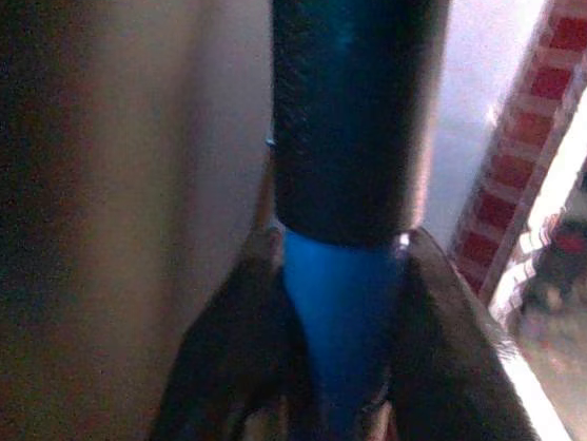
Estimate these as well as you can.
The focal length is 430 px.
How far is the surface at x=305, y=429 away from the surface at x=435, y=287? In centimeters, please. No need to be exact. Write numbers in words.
three centimetres
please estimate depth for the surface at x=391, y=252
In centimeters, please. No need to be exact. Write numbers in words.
seven centimetres
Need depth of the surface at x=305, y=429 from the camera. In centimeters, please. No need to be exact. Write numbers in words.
eight centimetres
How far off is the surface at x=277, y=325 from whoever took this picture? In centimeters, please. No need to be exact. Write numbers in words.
six centimetres
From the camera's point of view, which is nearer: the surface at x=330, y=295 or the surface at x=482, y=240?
the surface at x=330, y=295
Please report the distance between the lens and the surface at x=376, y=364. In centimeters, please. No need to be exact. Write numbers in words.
seven centimetres
